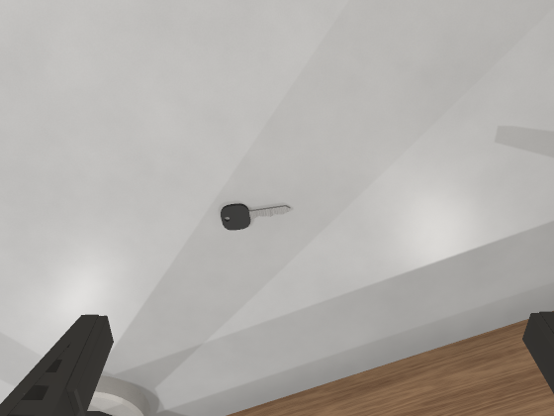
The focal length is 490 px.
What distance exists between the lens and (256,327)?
41.4 centimetres

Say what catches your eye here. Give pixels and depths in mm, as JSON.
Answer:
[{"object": "key", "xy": [245, 215], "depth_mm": 351}]

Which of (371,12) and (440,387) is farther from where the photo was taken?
(440,387)

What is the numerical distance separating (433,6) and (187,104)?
15.9cm

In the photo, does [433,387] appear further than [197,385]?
No

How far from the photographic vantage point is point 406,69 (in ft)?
1.00

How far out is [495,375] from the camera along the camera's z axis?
1.299ft

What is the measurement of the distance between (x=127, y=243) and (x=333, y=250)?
0.15 m

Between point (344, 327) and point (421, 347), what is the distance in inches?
2.99

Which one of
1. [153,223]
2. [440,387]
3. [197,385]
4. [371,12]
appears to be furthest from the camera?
[197,385]

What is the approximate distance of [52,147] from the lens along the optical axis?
320 millimetres

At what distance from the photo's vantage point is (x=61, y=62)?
0.29 meters

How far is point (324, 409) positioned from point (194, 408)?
0.12 meters

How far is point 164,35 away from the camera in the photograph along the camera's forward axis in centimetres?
28.6

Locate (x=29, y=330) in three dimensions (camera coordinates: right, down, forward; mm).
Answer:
(-203, 100, 404)

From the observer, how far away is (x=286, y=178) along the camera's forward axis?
341 mm

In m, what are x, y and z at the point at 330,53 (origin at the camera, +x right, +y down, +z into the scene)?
(0.033, -0.093, 0.296)

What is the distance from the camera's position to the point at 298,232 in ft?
1.20
